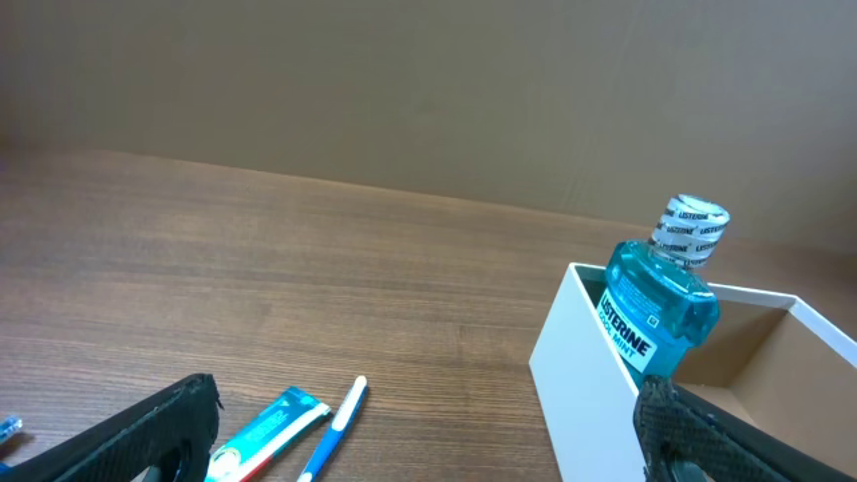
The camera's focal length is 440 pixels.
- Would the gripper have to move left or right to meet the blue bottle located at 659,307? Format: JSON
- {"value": "right"}
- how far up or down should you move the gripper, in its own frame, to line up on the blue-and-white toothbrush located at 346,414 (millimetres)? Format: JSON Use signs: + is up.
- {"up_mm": -147}
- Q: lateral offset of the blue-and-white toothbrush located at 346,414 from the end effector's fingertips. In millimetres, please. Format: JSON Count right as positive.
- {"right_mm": -52}
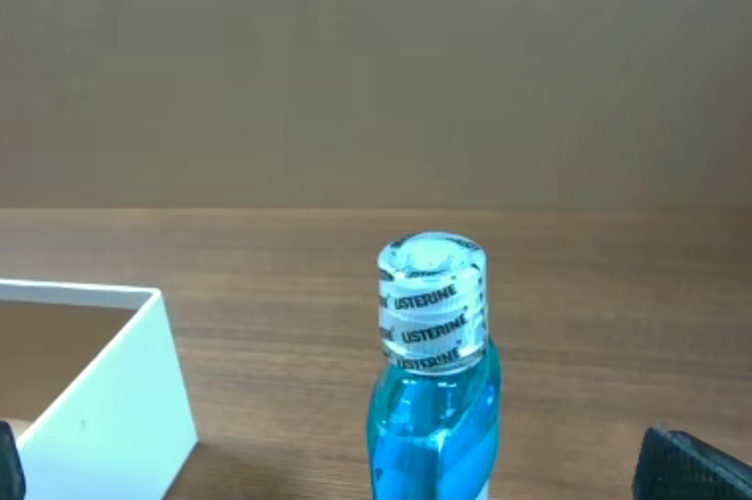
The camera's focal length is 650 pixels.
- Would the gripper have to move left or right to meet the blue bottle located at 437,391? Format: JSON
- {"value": "right"}
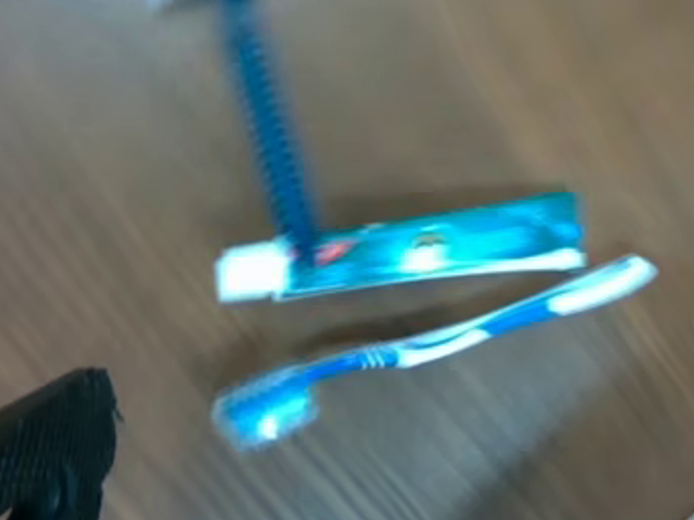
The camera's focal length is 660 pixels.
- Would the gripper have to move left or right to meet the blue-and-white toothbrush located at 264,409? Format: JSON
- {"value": "left"}
